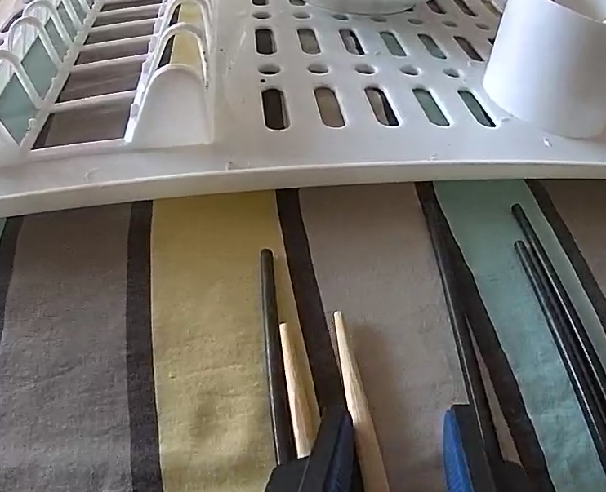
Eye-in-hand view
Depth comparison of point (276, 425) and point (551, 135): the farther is point (551, 135).
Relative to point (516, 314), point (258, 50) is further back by 8.5 cm.
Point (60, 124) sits 19.0 cm from the camera.
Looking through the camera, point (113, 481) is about 11.1 cm away.
